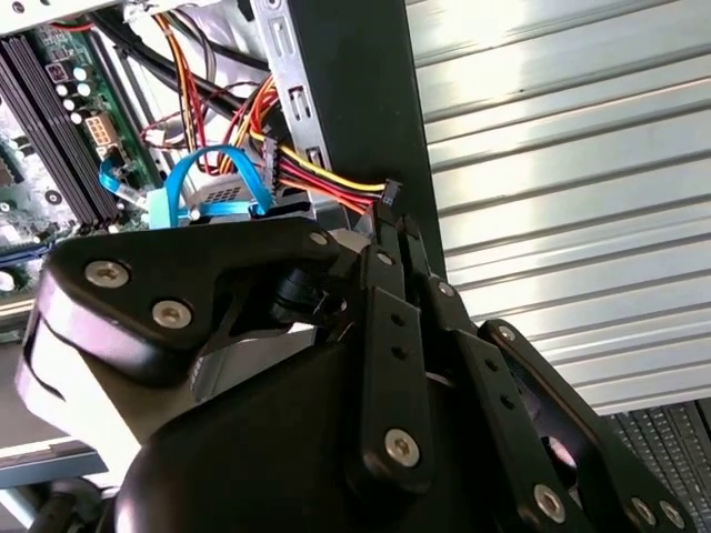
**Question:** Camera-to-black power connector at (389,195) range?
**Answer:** 15.4 centimeters

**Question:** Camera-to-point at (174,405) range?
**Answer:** 7.1 centimeters

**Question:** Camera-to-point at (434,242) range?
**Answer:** 18.2 centimeters

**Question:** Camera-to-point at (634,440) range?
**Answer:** 61.4 centimeters

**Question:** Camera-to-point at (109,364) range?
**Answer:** 6.9 centimeters

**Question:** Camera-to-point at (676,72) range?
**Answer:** 31.1 centimeters

